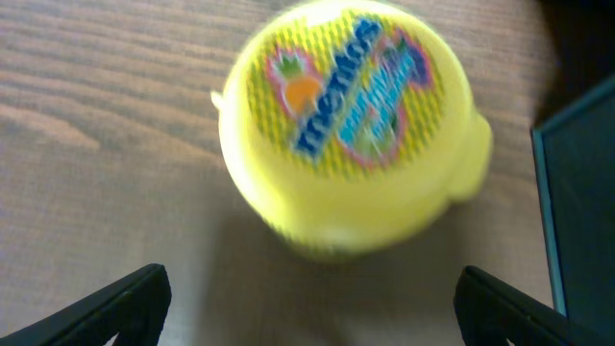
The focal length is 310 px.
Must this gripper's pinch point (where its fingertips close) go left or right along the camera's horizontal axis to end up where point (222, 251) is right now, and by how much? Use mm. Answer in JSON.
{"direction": "left", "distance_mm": 38}

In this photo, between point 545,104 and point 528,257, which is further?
point 545,104

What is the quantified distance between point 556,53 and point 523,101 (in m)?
0.041

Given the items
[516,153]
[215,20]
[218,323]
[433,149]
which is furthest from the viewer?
[215,20]

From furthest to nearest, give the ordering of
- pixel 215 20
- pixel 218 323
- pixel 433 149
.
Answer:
pixel 215 20
pixel 218 323
pixel 433 149

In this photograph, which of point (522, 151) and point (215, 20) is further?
point (215, 20)

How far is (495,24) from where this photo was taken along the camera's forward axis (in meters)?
0.184

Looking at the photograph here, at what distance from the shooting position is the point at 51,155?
0.156m

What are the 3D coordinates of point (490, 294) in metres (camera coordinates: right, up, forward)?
(0.044, -0.030, 0.076)

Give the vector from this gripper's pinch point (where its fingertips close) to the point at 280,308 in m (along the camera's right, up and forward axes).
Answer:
(-0.012, -0.024, 0.039)

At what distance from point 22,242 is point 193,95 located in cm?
10.4

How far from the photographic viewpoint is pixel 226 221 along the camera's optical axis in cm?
14.6

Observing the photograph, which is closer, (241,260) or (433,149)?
(433,149)

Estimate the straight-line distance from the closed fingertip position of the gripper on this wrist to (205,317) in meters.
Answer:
0.064

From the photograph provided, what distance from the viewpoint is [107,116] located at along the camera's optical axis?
0.535 feet

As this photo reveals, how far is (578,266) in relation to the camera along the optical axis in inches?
5.09

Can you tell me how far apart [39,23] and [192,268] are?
17.4 centimetres

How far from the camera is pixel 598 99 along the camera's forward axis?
126mm

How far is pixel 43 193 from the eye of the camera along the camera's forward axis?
0.150 m

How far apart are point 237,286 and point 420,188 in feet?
0.339

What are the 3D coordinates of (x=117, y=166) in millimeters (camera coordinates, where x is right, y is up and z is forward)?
(-95, 3, 154)

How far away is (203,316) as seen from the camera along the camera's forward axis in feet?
0.436

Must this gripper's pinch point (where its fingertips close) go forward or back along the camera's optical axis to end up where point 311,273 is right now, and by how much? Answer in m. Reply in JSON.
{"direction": "forward", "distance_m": 0.044}

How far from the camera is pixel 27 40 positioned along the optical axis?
0.178 m

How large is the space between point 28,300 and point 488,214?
0.211m

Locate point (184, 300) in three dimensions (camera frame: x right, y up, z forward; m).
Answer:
(-0.054, -0.055, 0.135)

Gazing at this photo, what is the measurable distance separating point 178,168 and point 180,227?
2.9cm
